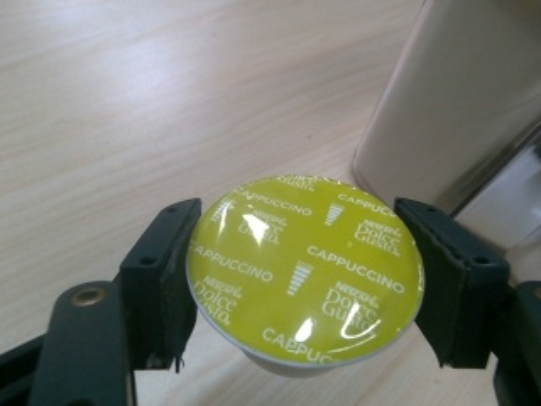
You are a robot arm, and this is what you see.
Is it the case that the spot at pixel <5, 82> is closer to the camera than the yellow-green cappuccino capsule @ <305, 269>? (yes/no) No
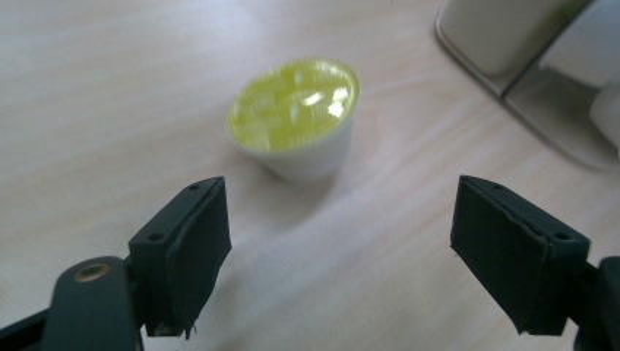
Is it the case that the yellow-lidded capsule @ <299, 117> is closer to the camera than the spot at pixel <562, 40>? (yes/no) Yes
